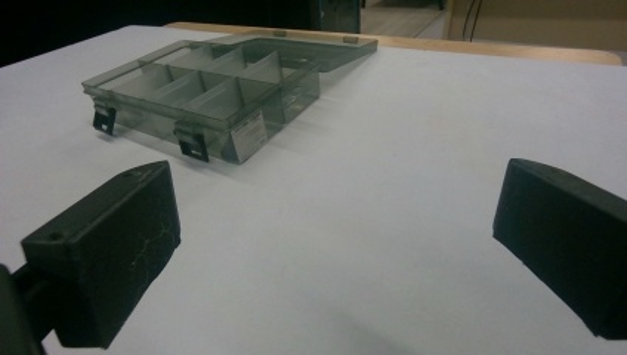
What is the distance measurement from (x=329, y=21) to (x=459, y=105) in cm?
165.3

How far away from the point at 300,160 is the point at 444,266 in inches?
5.03

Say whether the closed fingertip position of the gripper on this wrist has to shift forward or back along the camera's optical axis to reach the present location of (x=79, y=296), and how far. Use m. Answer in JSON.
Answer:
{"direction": "back", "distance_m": 0.056}

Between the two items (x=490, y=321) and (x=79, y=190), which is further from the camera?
(x=79, y=190)

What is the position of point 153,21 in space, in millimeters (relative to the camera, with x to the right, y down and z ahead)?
(-493, -481, 985)

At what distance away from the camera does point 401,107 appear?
0.965ft

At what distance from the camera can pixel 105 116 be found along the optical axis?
297 millimetres

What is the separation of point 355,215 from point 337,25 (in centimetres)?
187.8

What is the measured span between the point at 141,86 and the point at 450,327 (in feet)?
1.06

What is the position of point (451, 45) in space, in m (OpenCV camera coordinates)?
(0.191, -0.182, 0.440)

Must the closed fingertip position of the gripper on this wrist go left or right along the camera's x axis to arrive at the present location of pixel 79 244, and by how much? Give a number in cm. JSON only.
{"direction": "left", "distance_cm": 4.9}

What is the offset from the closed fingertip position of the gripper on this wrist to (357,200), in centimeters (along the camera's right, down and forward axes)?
(2.0, 0.8, 9.6)

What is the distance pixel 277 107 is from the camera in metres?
0.27

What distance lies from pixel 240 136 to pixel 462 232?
16.2cm

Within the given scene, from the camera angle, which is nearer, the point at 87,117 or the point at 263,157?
the point at 263,157

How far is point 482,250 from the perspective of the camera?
0.17 metres

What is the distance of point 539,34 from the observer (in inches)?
46.66

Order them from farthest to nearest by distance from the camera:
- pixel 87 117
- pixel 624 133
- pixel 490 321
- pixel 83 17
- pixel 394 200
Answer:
pixel 83 17, pixel 87 117, pixel 624 133, pixel 394 200, pixel 490 321

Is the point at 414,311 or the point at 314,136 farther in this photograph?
the point at 314,136

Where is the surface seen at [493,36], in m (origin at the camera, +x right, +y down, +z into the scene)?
(0.725, -0.567, 1.284)

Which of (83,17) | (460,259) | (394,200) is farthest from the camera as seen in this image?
(83,17)

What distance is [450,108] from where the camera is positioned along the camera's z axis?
0.928 ft

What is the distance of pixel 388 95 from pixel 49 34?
89.6cm

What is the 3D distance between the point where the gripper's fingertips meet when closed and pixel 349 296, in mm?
69

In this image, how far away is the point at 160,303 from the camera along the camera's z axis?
16.6 cm

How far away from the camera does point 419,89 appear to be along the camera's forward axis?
0.32 meters

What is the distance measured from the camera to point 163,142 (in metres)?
0.29
